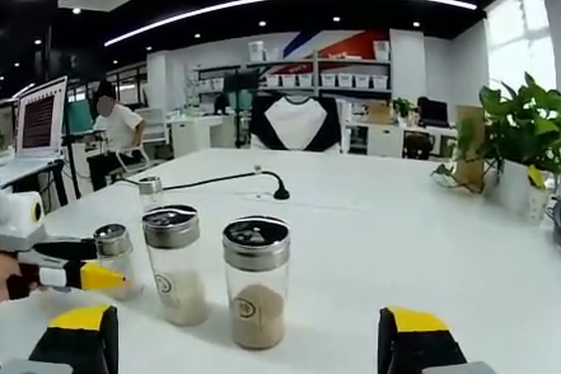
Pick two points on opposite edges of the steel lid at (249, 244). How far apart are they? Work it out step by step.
True size: about 4.9 cm
Edge pixels: (223, 244), (289, 244)
Size in the image = 289 - 223 = 66 px
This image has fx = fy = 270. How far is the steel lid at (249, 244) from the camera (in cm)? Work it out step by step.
Distance = focal length * true size / size in the image = 270 * 4.9 / 66 = 20.0 cm
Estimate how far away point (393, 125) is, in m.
2.521
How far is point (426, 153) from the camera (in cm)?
295.1
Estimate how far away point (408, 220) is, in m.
0.462
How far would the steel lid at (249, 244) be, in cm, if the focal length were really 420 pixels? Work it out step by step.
Distance = focal length * true size / size in the image = 420 * 4.9 / 66 = 31.2 cm
